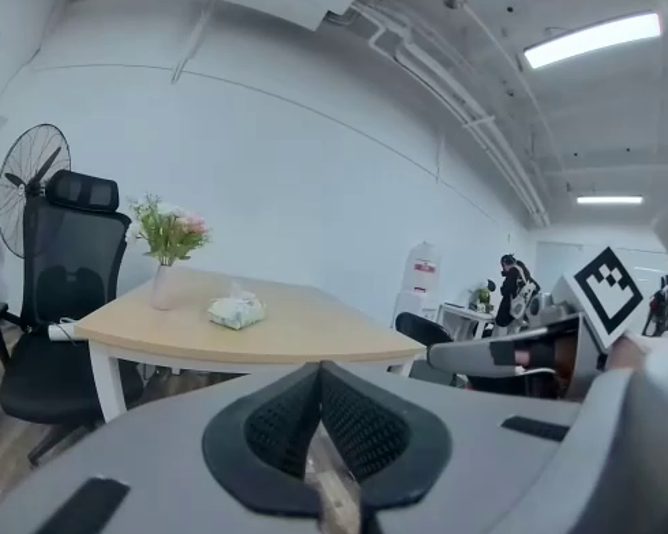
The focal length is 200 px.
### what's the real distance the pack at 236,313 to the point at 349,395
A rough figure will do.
Approx. 0.5 m.

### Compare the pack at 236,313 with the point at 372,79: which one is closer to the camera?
The pack at 236,313.

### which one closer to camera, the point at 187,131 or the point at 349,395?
The point at 349,395.

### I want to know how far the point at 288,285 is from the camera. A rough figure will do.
Approx. 1.4 m.

